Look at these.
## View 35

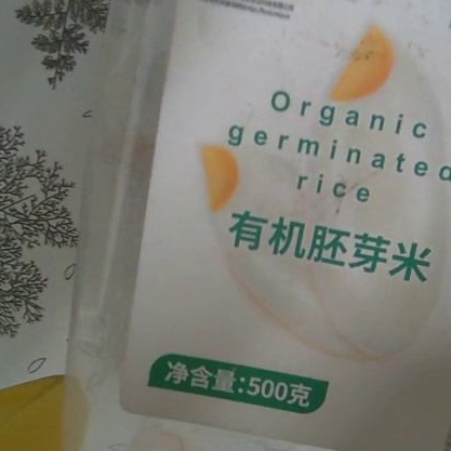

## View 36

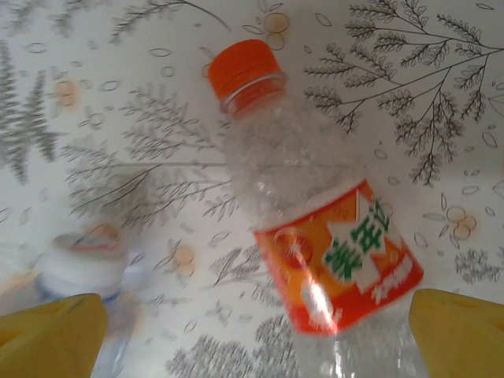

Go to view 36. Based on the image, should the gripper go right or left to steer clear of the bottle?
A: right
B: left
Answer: B
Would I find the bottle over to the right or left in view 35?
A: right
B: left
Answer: A
